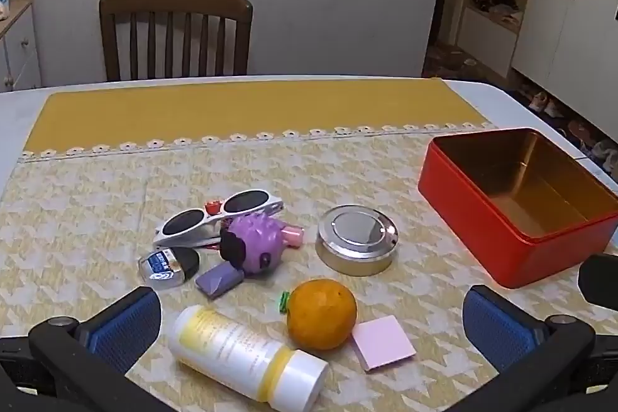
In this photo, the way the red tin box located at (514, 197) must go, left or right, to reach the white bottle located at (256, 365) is left.
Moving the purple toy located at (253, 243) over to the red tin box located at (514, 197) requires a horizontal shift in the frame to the right.
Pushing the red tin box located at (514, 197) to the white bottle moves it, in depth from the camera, closer
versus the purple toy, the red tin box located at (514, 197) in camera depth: farther
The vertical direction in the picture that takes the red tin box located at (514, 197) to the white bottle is down.
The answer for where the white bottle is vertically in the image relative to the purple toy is down.
